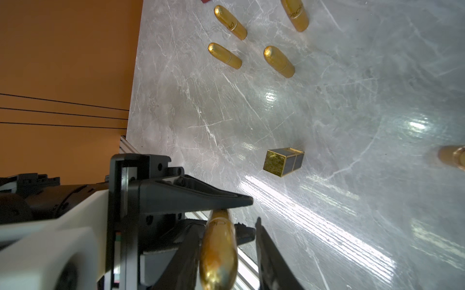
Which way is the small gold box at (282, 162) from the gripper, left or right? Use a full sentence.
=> The side of the gripper that the small gold box is on is the right.
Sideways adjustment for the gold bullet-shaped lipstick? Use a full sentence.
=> The left/right gap between the gripper fingers and the gold bullet-shaped lipstick measures 0.2 in left.
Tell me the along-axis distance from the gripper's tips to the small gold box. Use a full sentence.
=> The axial distance from the jaws to the small gold box is 3.3 in.
